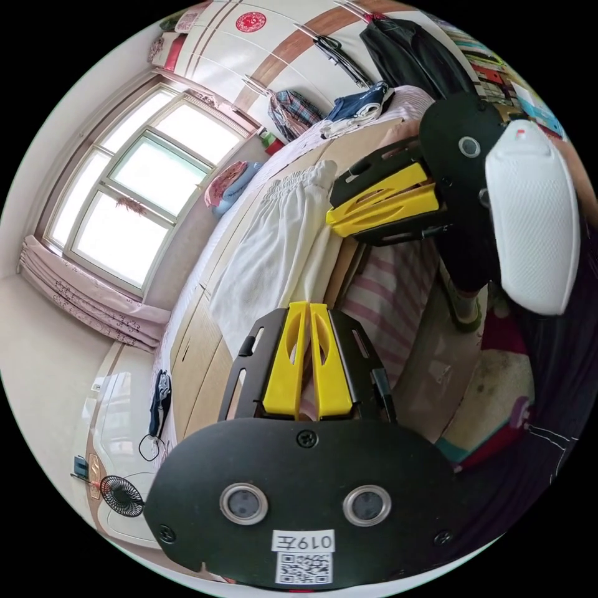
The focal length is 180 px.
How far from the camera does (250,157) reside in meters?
2.164

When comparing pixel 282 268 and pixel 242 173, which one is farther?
pixel 242 173

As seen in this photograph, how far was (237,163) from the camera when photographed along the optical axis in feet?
5.573

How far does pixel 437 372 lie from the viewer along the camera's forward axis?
61.6 centimetres

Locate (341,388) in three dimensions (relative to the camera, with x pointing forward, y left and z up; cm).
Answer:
(6.8, -1.7, -3.7)

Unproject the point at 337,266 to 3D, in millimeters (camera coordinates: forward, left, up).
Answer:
(258, -55, 54)

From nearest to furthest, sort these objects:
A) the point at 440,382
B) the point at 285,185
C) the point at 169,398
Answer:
the point at 285,185, the point at 440,382, the point at 169,398

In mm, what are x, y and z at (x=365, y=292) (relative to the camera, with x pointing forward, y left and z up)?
(266, -100, 15)

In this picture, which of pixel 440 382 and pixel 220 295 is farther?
pixel 440 382

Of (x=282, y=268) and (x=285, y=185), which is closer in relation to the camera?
(x=282, y=268)

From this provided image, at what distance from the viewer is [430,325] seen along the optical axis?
2.376 feet

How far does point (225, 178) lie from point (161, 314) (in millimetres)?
1859

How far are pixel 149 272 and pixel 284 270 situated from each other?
8.755 feet

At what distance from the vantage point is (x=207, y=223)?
208.6 cm

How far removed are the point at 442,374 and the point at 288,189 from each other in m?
0.908

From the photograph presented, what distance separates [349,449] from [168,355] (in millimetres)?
1505

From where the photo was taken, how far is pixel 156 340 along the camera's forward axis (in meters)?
1.808

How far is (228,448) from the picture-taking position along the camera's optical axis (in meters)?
0.042

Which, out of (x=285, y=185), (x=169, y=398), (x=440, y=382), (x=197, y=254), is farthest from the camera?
(x=197, y=254)

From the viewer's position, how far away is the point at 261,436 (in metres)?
0.046

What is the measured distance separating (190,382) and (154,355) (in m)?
1.963

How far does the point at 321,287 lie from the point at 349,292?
0.171ft

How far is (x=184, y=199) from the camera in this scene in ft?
6.611
